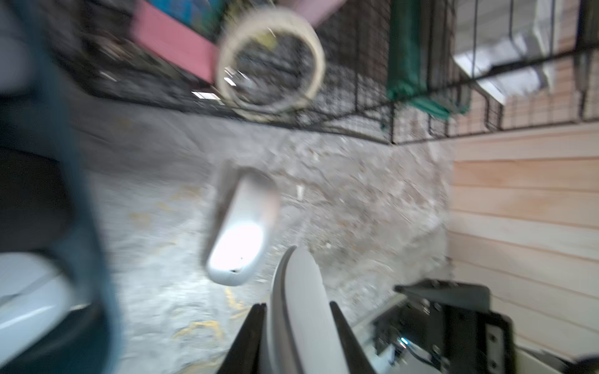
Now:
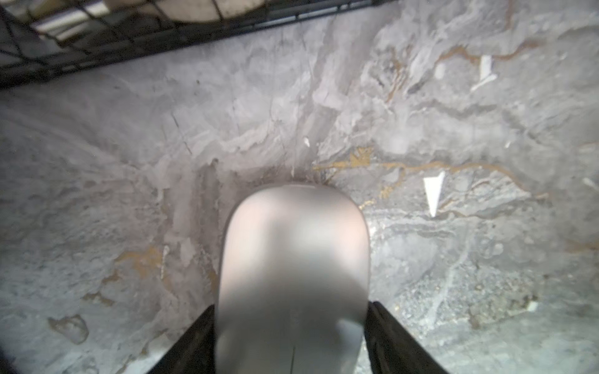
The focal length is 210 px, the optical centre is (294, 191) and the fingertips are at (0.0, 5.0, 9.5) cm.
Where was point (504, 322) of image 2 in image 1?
[319, 250]
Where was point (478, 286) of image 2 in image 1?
[311, 232]
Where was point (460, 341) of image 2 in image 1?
[305, 257]
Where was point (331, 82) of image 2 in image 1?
[275, 146]
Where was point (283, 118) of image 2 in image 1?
[258, 152]
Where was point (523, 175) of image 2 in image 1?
[325, 193]
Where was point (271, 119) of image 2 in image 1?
[254, 151]
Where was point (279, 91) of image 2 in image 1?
[259, 143]
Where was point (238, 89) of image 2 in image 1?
[246, 138]
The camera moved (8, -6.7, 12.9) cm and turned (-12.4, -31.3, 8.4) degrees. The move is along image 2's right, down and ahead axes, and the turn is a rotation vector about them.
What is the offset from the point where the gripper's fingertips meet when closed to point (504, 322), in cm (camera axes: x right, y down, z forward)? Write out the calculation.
In image 1: (319, 250)
Lens distortion: small
With the camera's turn undone = (319, 250) rotated by (12.4, 31.3, -8.4) degrees = (462, 196)
Disparity in y = 196 - 322 = -126 px
Pixels from centre = 196 - 191 = 5 px
Depth = (focal length * move down - pixels from centre * move ahead) / disparity = (210 * (-6.7) - 5 * 12.9) / (-126) = (-1407 - 64.5) / (-126) = -1471.5 / (-126) = 11.7 cm
Right of the camera: about 11.8 cm
Down from the camera: about 6.8 cm
Offset = (right, down, depth) - fingertips = (11.8, 6.8, 11.7) - (0.0, 5.0, 9.5) = (11.8, 1.8, 2.2) cm
Would closing now pinch that exact spot? no
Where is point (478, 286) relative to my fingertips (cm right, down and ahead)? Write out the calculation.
In image 1: (311, 232)
Lens distortion: small
With the camera's turn undone = (311, 232) rotated by (12.4, 31.3, -8.4) degrees = (448, 176)
Disparity in y = 176 - 286 = -110 px
Pixels from centre = 176 - 191 = -15 px
Depth = (focal length * move down - pixels from centre * move ahead) / disparity = (210 * (-6.7) - (-15) * 12.9) / (-110) = (-1407 - (-193.5)) / (-110) = -1213.5 / (-110) = 11.0 cm
Right of the camera: about 9.7 cm
Down from the camera: about 4.7 cm
Offset = (right, down, depth) - fingertips = (9.7, 4.7, 11.0) - (0.0, 5.0, 9.5) = (9.7, -0.3, 1.5) cm
Would closing now pinch that exact spot? no
